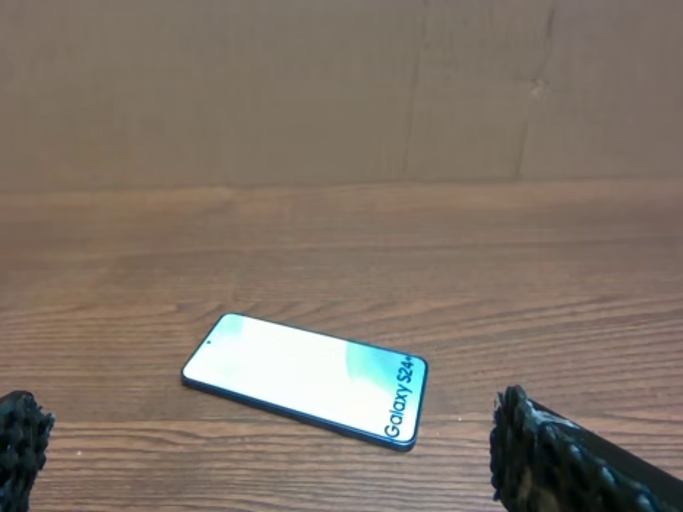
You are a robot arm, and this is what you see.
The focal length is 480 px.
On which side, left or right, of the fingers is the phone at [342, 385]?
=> right
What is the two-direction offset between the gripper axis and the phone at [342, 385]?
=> 4.5 cm to the right, 14.5 cm down
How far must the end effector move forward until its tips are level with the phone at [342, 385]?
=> approx. 17.0 cm
